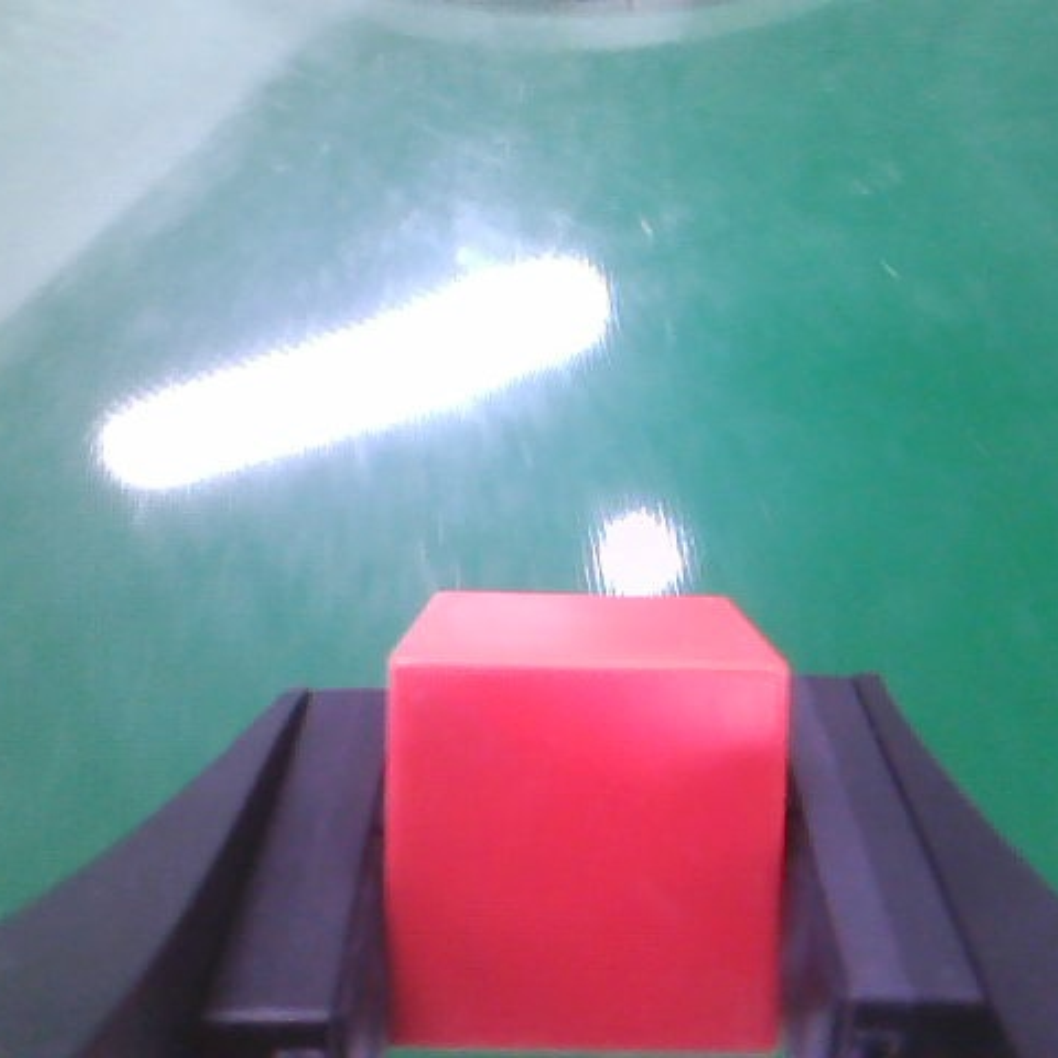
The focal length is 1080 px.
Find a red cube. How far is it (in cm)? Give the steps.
Position in the image: (589, 743)
Edge pixels: (385, 818), (782, 826)
Apparent size = √((782 - 385)² + (826 - 818)²) = 397 px
Physical size ≈ 3.5 cm
Depth = focal length × physical size / apparent size = 1080 × 3.5 / 397 = 9.5 cm
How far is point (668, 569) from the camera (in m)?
0.384
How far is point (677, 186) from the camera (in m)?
0.464
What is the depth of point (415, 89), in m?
0.490
